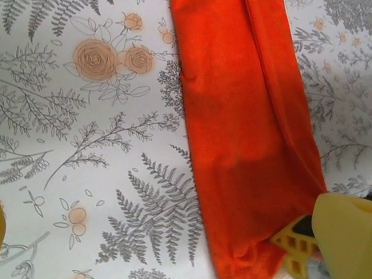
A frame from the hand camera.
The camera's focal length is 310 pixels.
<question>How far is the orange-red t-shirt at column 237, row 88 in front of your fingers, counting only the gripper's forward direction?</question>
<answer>I'd say 22.6 cm.</answer>
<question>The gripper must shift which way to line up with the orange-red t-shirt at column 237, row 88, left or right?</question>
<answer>It's right for the orange-red t-shirt at column 237, row 88.</answer>
